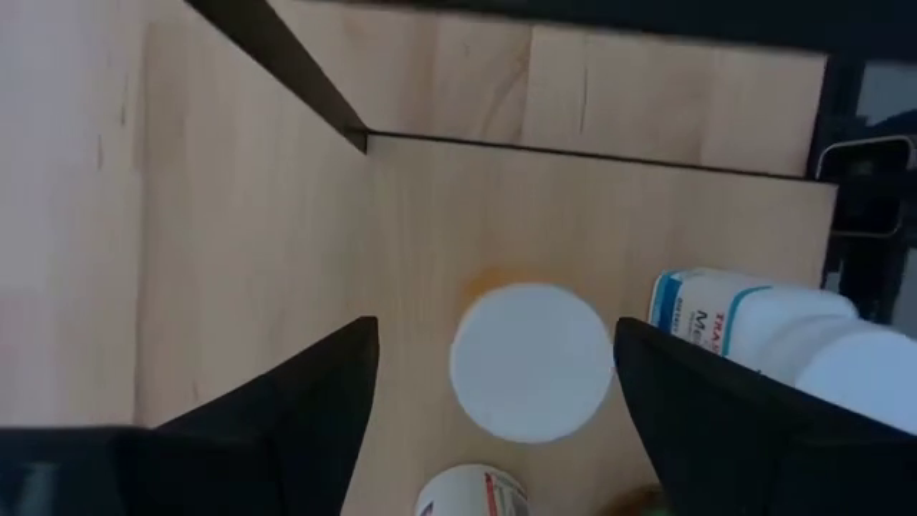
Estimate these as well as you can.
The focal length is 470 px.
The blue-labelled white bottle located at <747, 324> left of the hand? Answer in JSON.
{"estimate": false}
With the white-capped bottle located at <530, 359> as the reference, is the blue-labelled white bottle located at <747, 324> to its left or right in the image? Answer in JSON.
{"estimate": "right"}
